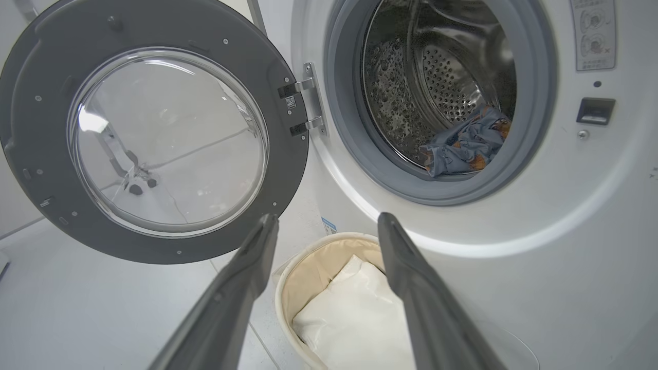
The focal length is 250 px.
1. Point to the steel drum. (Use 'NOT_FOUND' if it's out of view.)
<437, 77>
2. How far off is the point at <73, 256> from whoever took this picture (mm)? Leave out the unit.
1021
